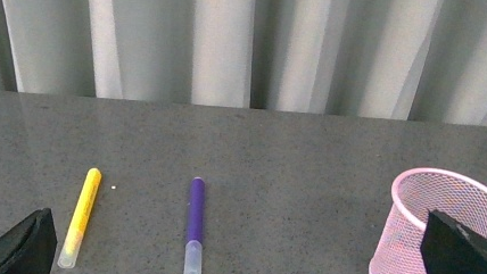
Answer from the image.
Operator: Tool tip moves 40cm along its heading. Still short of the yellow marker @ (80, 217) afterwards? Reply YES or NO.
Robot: NO.
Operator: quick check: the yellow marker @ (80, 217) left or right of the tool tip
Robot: left
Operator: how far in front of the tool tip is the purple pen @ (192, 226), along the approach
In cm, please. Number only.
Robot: 26.2
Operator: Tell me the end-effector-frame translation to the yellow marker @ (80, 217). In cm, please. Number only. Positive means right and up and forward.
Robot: [-11.8, -22.4, 26.6]
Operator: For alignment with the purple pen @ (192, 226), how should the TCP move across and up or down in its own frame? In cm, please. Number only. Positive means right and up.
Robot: [-0.8, -23.2]
